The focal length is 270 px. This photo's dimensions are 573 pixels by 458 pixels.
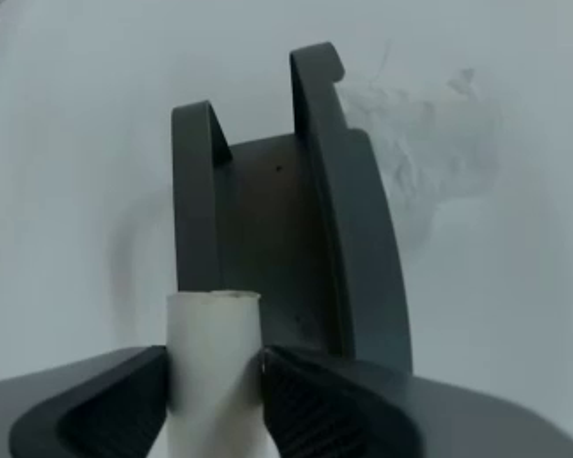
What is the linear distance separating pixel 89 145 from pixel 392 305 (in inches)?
10.97

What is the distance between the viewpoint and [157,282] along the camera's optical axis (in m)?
0.179

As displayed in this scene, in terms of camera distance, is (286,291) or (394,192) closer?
(394,192)

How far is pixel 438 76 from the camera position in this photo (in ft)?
0.664

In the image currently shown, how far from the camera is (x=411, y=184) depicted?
0.134 metres

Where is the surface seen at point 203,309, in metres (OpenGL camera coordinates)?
(-0.032, -0.033, -0.102)

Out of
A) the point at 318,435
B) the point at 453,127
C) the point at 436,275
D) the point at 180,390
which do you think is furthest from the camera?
the point at 436,275

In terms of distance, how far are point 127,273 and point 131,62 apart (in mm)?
232

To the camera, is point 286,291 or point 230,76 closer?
point 286,291

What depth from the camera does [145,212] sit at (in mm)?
190

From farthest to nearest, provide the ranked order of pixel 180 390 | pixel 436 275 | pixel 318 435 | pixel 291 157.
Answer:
pixel 291 157
pixel 436 275
pixel 180 390
pixel 318 435

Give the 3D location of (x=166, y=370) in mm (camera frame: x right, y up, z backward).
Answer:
(-47, -61, -97)

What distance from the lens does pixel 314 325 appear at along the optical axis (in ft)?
0.569

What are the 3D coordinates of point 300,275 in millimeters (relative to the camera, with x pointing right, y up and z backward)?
(10, -31, -180)

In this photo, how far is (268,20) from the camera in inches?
8.85

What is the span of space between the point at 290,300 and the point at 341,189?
10.4 centimetres

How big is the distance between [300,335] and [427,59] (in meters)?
0.247

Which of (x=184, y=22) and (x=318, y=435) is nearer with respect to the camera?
(x=318, y=435)

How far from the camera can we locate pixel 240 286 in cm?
17.8

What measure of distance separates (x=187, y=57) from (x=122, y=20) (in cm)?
15.6

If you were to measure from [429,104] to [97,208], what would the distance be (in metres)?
0.250

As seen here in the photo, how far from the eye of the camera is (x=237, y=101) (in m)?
0.206

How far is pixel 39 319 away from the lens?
6.82 inches
